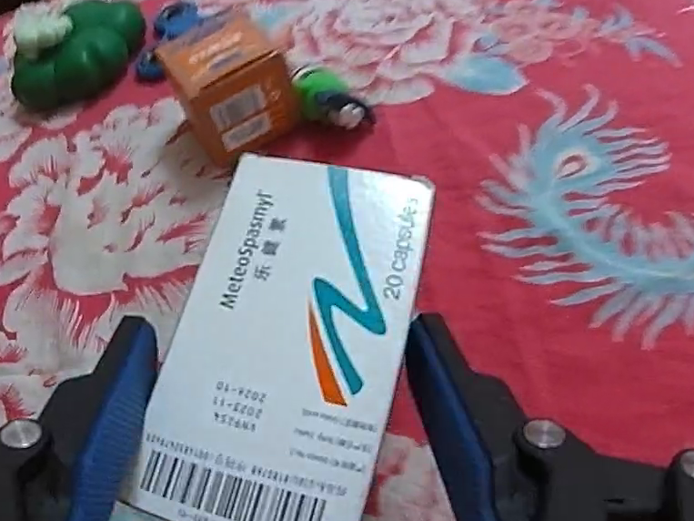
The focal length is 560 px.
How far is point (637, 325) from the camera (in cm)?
15.2
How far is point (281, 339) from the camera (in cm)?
11.0
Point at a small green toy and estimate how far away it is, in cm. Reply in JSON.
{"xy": [61, 64], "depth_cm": 30.5}
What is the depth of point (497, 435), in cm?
7.7
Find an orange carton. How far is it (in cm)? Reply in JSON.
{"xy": [228, 73], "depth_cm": 21.7}
